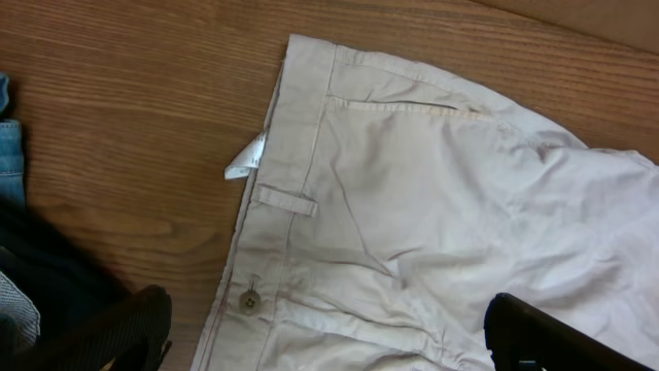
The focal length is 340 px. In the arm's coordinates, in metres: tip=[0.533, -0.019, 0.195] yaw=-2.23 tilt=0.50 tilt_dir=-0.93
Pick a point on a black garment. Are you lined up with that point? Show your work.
Black garment: at (69, 288)
Spot straight below the gripper: (296, 229)
Offset right in the picture: about -0.168 m
Offset up in the picture: about -0.040 m
Picture right, in the arm's axes = (cos(yaw), sin(yaw)) = (cos(-2.23), sin(-2.23)) = (-0.612, -0.790)
Picture up, in the arm's axes = (-sin(yaw), cos(yaw)) = (0.790, -0.612)
Move = offset right * picture right + offset up * picture up = -0.168 * (-0.612, -0.790) + (-0.040) * (0.790, -0.612) = (0.071, 0.157) m
New position = tip + move = (0.533, -0.019) + (0.071, 0.157) = (0.604, 0.138) m
Distance to move = sqrt(0.071^2 + 0.157^2) = 0.172 m
Lined up (within 0.02 m)? 0.172 >= 0.02, so no
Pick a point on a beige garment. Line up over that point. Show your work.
Beige garment: at (430, 201)
Spot straight below the gripper: (296, 229)
Offset right in the picture: about 0.123 m
Offset up in the picture: about 0.026 m
Picture right, in the arm's axes = (cos(yaw), sin(yaw)) = (cos(-2.23), sin(-2.23)) = (-0.612, -0.790)
Picture up, in the arm's axes = (-sin(yaw), cos(yaw)) = (0.790, -0.612)
Move = offset right * picture right + offset up * picture up = 0.123 * (-0.612, -0.790) + 0.026 * (0.790, -0.612) = (-0.055, -0.113) m
New position = tip + move = (0.533, -0.019) + (-0.055, -0.113) = (0.478, -0.132) m
Distance to move = sqrt((-0.055)^2 + (-0.113)^2) = 0.126 m
Lined up before the move (within 0.02 m)? 0.126 >= 0.02, so no
